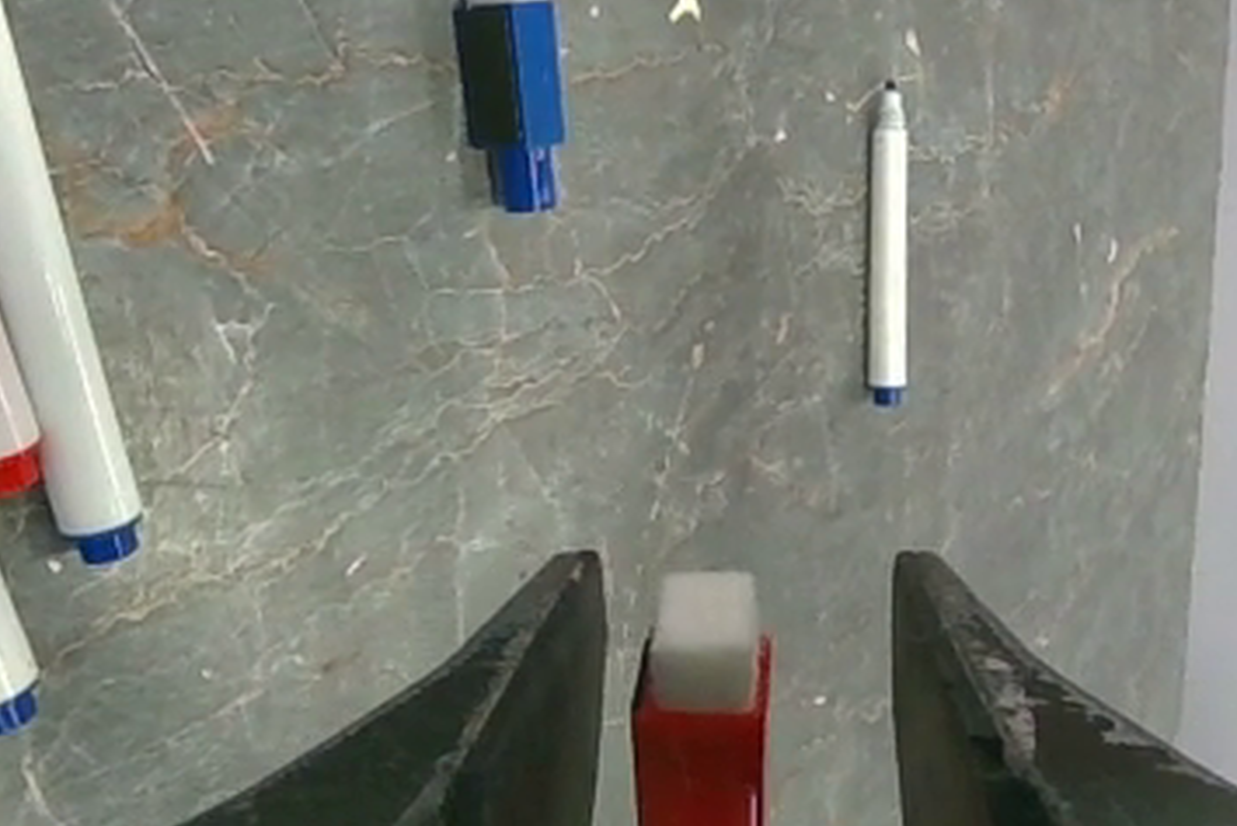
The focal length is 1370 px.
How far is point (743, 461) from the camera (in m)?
0.31
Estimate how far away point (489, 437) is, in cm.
23.8
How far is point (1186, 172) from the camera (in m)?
0.65
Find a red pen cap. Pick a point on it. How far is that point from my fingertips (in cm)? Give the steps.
Where the fingertips would meet: at (742, 575), depth ≈ 14.9 cm
Red pen cap: at (698, 765), depth ≈ 12.2 cm
Forward = object depth - fingertip depth = 12.2 - 14.9 = -2.7 cm
Right of the fingertips ≈ -0.3 cm
Down from the fingertips ≈ 1.4 cm
Total distance = √(forward² + right² + down²) = √((-2.7)² + (-0.3)² + 1.4²) = 3.1 cm
